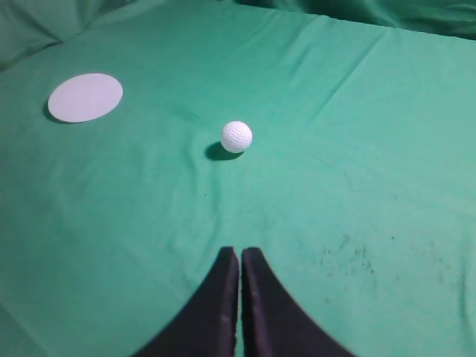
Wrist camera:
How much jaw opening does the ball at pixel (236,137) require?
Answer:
Approx. 40 millimeters.
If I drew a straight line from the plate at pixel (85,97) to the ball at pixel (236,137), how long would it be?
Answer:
Approx. 313 millimeters.
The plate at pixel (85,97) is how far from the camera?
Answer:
Approx. 618 millimeters.
